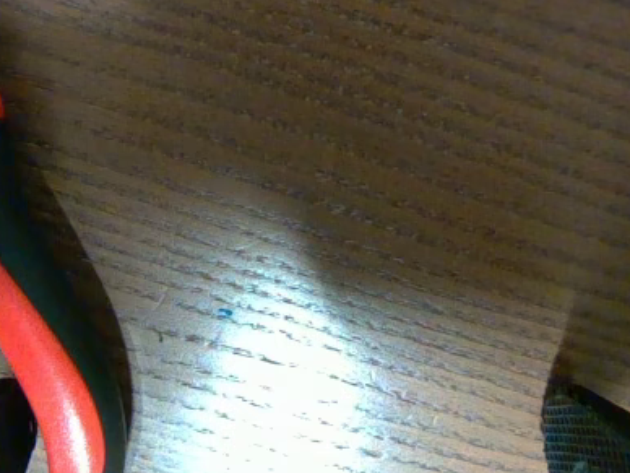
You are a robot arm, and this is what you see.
I'd like the distance from the camera to the spot at x=133, y=408.
A. 9.7 cm B. 5.2 cm C. 1.5 cm D. 2.8 cm
A

how far is the spot at x=133, y=408 from the spot at x=448, y=308 in real life
A. 6.0 cm B. 15.5 cm C. 9.6 cm D. 24.9 cm
A

In this picture, how far from the camera is the spot at x=315, y=148?
A. 3.0 cm B. 4.9 cm C. 7.9 cm D. 1.8 cm
C

Estimate, in the real 3D scene, the distance from the spot at x=315, y=148 to the spot at x=450, y=399.
A. 21.9 cm B. 10.7 cm C. 5.3 cm
C

